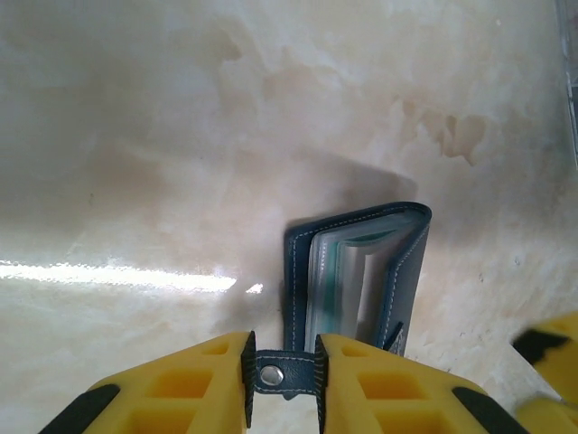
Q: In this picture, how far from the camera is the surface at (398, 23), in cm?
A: The surface at (398, 23) sits about 15.0 cm away.
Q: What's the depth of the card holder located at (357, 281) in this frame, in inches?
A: The camera is 5.8 in from the card holder located at (357, 281).
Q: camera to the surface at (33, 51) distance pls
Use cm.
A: About 9.3 cm.
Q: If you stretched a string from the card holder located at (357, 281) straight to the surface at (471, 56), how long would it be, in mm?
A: Just about 132 mm.
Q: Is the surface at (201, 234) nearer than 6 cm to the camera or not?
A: no
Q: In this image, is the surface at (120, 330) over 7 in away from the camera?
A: no
